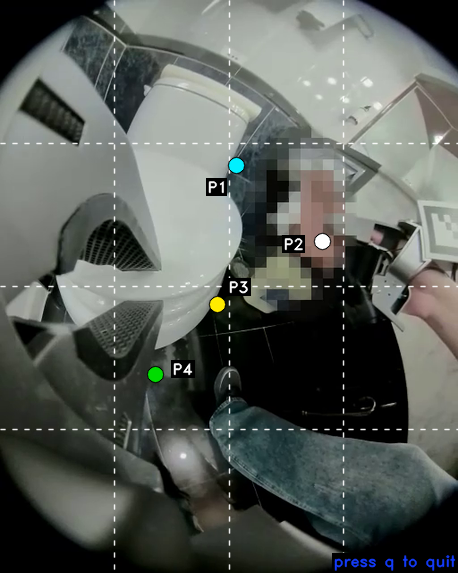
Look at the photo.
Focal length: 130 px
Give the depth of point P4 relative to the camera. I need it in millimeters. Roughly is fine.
443
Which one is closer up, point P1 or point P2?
point P2
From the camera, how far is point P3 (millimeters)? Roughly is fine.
708
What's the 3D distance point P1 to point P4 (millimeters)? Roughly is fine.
1048
